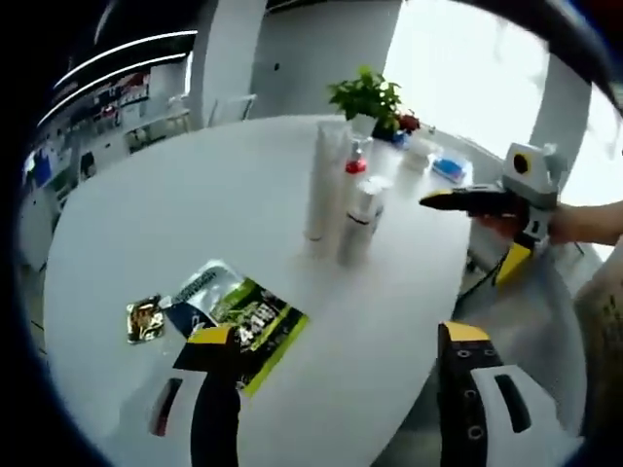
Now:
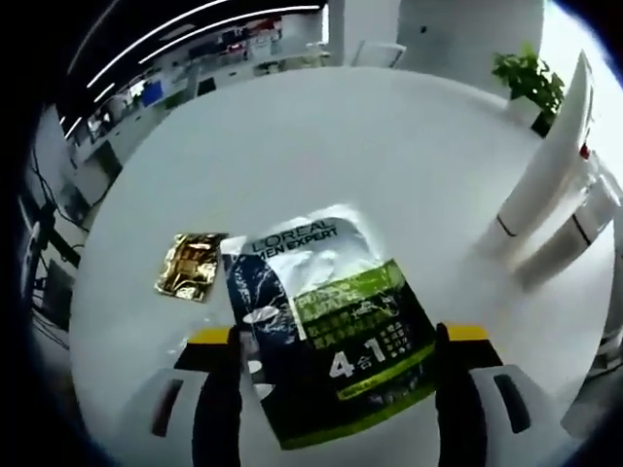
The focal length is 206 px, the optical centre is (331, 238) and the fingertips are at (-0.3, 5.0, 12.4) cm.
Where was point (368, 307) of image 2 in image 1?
[244, 304]
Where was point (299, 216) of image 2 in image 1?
[194, 272]
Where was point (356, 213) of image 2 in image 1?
[223, 260]
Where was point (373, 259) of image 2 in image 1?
[238, 281]
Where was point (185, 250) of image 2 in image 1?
[138, 312]
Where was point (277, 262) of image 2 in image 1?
[193, 300]
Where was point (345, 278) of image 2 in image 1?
[227, 295]
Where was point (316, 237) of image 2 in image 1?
[206, 281]
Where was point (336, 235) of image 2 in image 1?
[216, 276]
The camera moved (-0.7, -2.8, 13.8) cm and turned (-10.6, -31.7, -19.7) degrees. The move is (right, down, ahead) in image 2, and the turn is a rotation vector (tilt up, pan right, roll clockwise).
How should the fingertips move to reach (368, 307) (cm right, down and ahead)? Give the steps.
Same point in image 1: (244, 304)
Lens distortion: small
Without the rotation = (244, 304) rotated by (10.6, 31.7, 19.7) degrees = (353, 249)
Disparity in y = 249 - 307 = -58 px
Pixels from centre = 249 - 238 = 11 px
Depth = (focal length × move down - pixels from centre × move ahead) / disparity = (206 × (-2.8) - 11 × 13.8) / (-58) = (-576.8 - 151.8) / (-58) = -728.6 / (-58) = 12.6 cm
Right of the camera ≈ 2.4 cm
Down from the camera ≈ 4.4 cm
From the fingertips = (right, down, depth) - fingertips = (2.4, 4.4, 12.6) - (-0.3, 5.0, 12.4) = (2.7, -0.6, 0.2) cm
If I closed now, would that point be between the fingertips? maybe
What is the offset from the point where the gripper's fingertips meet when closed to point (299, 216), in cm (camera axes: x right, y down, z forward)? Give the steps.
Same point in image 1: (194, 272)
Lens distortion: too large to triangulate
Depth by eye ≈ 17.6 cm
Right of the camera = (x - centre x) × depth / focal length = (299 - 331) × 17.6 / 206 = -2.7 cm
Down from the camera = (y - centre y) × depth / focal length = (216 - 238) × 17.6 / 206 = -1.9 cm
From the fingertips = (right, down, depth) - fingertips = (-2.7, -1.9, 17.6) - (-0.3, 5.0, 12.4) = (-2.4, -6.9, 5.2) cm
If I closed now, would that point be between the fingertips? no
